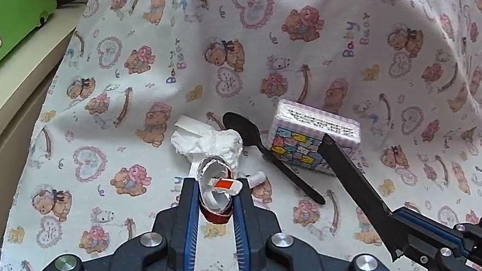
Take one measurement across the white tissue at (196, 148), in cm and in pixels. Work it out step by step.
Physical span ~ 6.1 cm
Edge pixels: (171, 141), (238, 161)
Span in the image = sqrt((238 - 171)**2 + (161 - 141)**2) = 70 px
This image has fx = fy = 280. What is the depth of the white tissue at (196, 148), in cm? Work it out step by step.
Depth = focal length * physical span / span in the image = 280 * 6.1 / 70 = 24.4 cm
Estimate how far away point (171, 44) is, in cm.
24.2
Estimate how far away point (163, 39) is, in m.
0.252
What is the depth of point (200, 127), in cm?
24.5
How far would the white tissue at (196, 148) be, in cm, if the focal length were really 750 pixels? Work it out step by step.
Depth = focal length * physical span / span in the image = 750 * 6.1 / 70 = 65.4 cm
